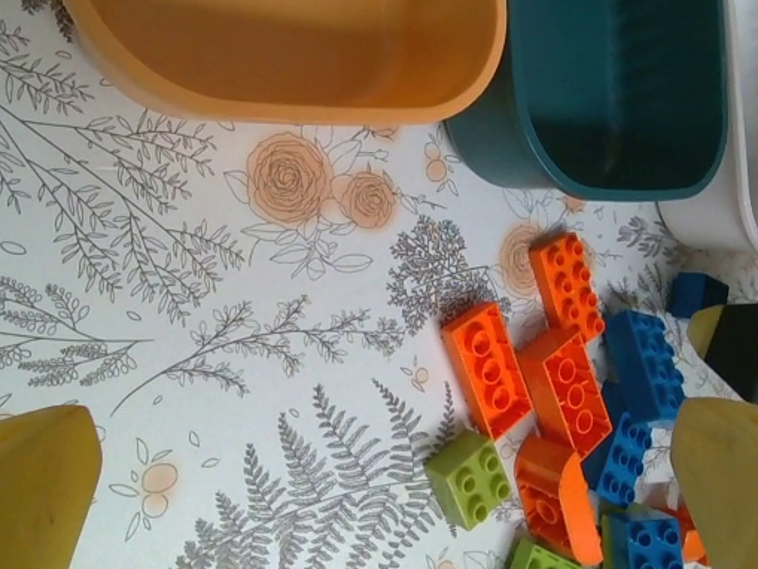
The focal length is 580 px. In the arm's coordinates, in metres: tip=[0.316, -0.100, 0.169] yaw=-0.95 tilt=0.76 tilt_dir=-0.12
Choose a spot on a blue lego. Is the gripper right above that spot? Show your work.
Blue lego: pixel (653, 382)
Going straight down, the gripper lands at: (168, 336)
Offset right in the image ≈ 0.254 m
Offset up in the image ≈ -0.042 m
Image right, in the arm's axes = (cos(yaw), sin(yaw)) = (cos(-0.95), sin(-0.95)) = (0.582, -0.813)
Image up, in the arm's axes = (-sin(yaw), cos(yaw)) = (0.813, 0.582)
Move = offset right · image right + offset up · image up = 0.254 · (0.582, -0.813) + (-0.042) · (0.813, 0.582) = (0.114, -0.231) m
Goal = tip + move = (0.316, -0.100) + (0.114, -0.231) = (0.430, -0.331) m
Length of the move = √(0.114² + (-0.231)²) = 0.258 m
Lined up (within 0.02 m)? 0.258 ≥ 0.02, so no
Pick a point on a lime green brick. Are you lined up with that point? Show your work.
Lime green brick: pixel (466, 475)
Going straight down, the gripper lands at: (168, 336)
Offset right in the image ≈ 0.130 m
Offset up in the image ≈ -0.072 m
Image right, in the arm's axes = (cos(yaw), sin(yaw)) = (cos(-0.95), sin(-0.95)) = (0.582, -0.813)
Image up, in the arm's axes = (-sin(yaw), cos(yaw)) = (0.813, 0.582)
Move = offset right · image right + offset up · image up = 0.130 · (0.582, -0.813) + (-0.072) · (0.813, 0.582) = (0.017, -0.148) m
Goal = tip + move = (0.316, -0.100) + (0.017, -0.148) = (0.333, -0.248) m
Length of the move = √(0.017² + (-0.148)²) = 0.149 m
Lined up (within 0.02 m)? 0.149 ≥ 0.02, so no
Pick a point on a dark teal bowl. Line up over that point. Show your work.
Dark teal bowl: pixel (602, 106)
Going straight down, the gripper lands at: (168, 336)
Offset right in the image ≈ 0.257 m
Offset up in the image ≈ 0.122 m
Image right, in the arm's axes = (cos(yaw), sin(yaw)) = (cos(-0.95), sin(-0.95)) = (0.582, -0.813)
Image up, in the arm's axes = (-sin(yaw), cos(yaw)) = (0.813, 0.582)
Move = offset right · image right + offset up · image up = 0.257 · (0.582, -0.813) + 0.122 · (0.813, 0.582) = (0.249, -0.138) m
Goal = tip + move = (0.316, -0.100) + (0.249, -0.138) = (0.565, -0.238) m
Length of the move = √(0.249² + (-0.138)²) = 0.285 m
Lined up before moving (within 0.02 m)? 0.285 ≥ 0.02, so no
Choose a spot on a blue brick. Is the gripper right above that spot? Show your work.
Blue brick: pixel (645, 535)
Going straight down, the gripper lands at: (168, 336)
Offset right in the image ≈ 0.249 m
Offset up in the image ≈ -0.126 m
Image right, in the arm's axes = (cos(yaw), sin(yaw)) = (cos(-0.95), sin(-0.95)) = (0.582, -0.813)
Image up, in the arm's axes = (-sin(yaw), cos(yaw)) = (0.813, 0.582)
Move = offset right · image right + offset up · image up = 0.249 · (0.582, -0.813) + (-0.126) · (0.813, 0.582) = (0.042, -0.276) m
Goal = tip + move = (0.316, -0.100) + (0.042, -0.276) = (0.358, -0.376) m
Length of the move = √(0.042² + (-0.276)²) = 0.279 m
Lined up (within 0.02 m)? 0.279 ≥ 0.02, so no
